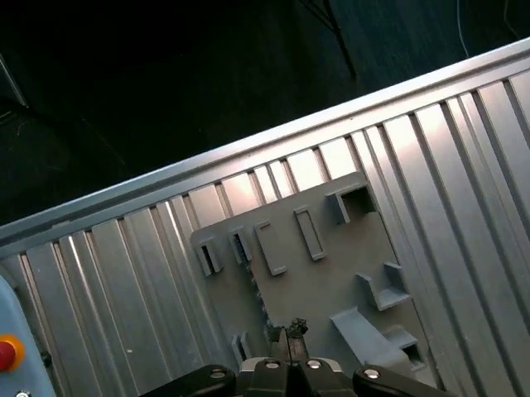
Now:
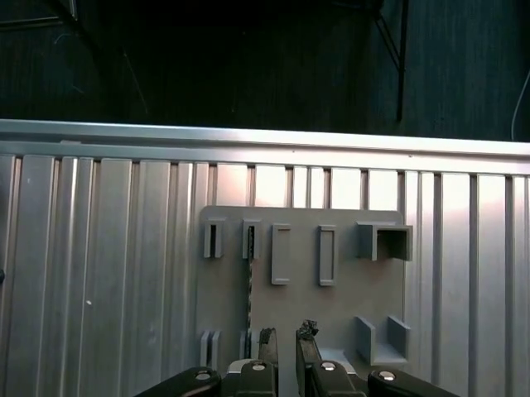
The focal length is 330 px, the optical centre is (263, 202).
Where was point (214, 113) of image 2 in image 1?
[184, 139]
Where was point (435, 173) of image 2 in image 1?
[377, 125]
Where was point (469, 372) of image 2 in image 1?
[473, 283]
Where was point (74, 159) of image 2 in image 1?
[69, 236]
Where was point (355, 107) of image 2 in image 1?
[309, 81]
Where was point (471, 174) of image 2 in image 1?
[409, 114]
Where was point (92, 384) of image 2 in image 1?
out of view
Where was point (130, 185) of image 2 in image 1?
[123, 240]
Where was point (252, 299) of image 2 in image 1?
[261, 295]
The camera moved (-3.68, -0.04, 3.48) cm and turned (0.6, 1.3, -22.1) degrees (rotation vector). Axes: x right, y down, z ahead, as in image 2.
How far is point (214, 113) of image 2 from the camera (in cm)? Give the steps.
Same point in image 1: (184, 139)
Lens distortion: small
With the camera's turn undone = (184, 139) rotated by (-0.6, -1.3, 22.1) degrees = (205, 116)
Disparity in x = 205 − 214 = -9 px, too small to triangulate
Estimated depth ≈ 115.9 cm
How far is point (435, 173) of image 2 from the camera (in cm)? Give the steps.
Same point in image 1: (377, 125)
Lens distortion: small
With the camera's turn undone = (377, 125) rotated by (-0.6, -1.3, 22.1) degrees = (388, 176)
Disparity in x = 388 − 435 = -47 px
Pixels from centre = 388 − 263 = 125 px
Depth = (focal length × move right − pixels from centre × move ahead) ÷ disparity = (330 × (-3.68) − 125 × 3.48) ÷ (-47) = (-1214.4 − 435) ÷ (-47) = -1649.4 ÷ (-47) = 35.1 cm
